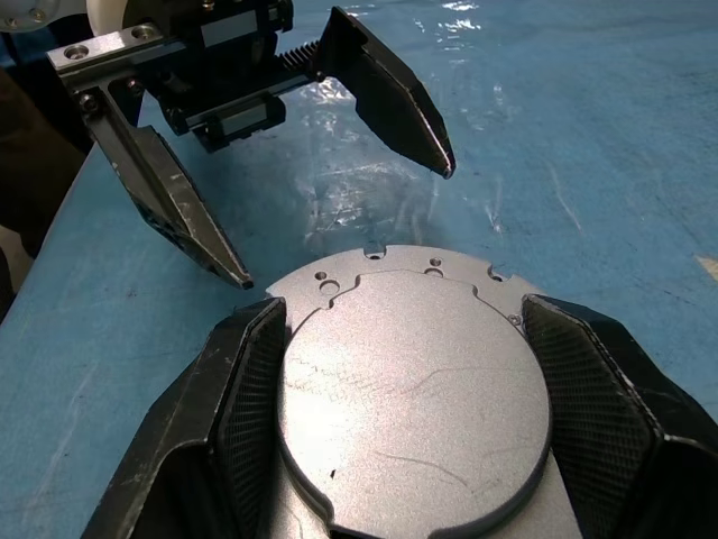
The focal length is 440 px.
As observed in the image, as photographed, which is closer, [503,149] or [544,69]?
[503,149]

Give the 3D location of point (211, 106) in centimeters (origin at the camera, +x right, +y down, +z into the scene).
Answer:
(-5.1, -6.0, 15.6)

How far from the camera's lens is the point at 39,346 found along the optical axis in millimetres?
166

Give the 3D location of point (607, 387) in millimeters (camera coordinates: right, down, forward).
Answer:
(39, 17, 68)

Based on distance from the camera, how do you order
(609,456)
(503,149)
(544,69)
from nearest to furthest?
(609,456) < (503,149) < (544,69)

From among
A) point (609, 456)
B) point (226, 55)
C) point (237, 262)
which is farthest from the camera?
point (226, 55)

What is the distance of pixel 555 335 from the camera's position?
3.31 inches

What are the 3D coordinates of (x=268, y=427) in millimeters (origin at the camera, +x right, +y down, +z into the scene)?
(-15, 27, 79)

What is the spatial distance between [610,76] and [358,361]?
277mm

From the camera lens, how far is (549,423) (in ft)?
0.247

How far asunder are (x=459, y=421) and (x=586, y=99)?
24.7 centimetres

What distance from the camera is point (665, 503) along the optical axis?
6.1cm

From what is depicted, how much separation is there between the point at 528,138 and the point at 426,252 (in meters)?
0.155

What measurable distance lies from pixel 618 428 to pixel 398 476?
0.033m

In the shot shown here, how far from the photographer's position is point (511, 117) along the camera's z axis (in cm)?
24.6

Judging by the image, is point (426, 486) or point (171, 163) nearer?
point (426, 486)

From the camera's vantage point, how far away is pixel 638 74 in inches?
10.54

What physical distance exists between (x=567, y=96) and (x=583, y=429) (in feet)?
0.793

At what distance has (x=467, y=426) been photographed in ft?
0.246

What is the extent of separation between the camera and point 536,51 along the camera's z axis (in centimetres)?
29.9

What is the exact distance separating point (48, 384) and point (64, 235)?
8.5cm

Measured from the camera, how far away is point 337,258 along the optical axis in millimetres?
111

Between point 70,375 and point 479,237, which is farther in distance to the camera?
point 479,237
